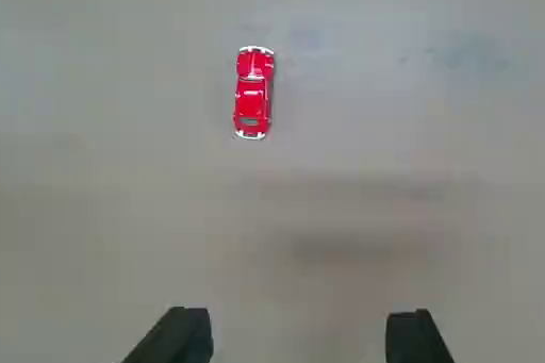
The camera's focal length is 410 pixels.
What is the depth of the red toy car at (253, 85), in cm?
51.1
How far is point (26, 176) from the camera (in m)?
0.569
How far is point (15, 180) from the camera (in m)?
0.571
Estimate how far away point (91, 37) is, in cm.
52.8
